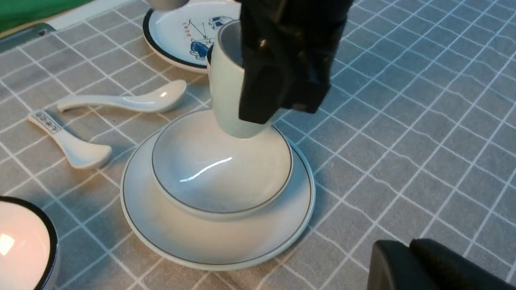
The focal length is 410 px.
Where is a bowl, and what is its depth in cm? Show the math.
Pixel: (223, 172)
Endpoints: (153, 149), (286, 185)
Apparent span = sqrt((286 - 153)^2 + (185 - 149)^2) = 138 px
Actual span: about 12.3 cm
Distance = focal length * actual span / apparent span = 410 * 12.3 / 138 = 36.5 cm
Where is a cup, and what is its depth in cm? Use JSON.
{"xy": [225, 70], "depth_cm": 29.3}
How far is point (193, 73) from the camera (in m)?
0.513
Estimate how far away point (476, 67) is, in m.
0.567
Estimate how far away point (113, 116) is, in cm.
45.7
